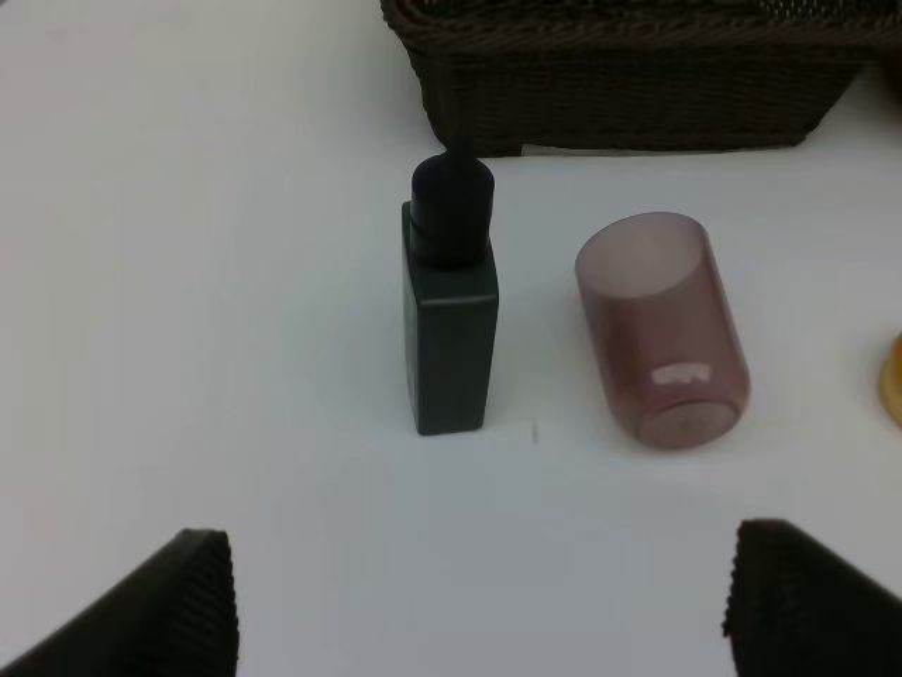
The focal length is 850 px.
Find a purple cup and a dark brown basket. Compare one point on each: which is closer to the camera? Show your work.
Purple cup: at (664, 332), depth ≈ 38.7 cm
Dark brown basket: at (620, 85), depth ≈ 48.2 cm
Depths: 38.7 < 48.2
Closer to the camera: purple cup
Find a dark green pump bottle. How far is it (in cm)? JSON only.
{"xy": [454, 309], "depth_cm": 32.5}
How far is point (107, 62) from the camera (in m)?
0.586
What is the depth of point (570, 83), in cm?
48.0
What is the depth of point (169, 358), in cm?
44.1
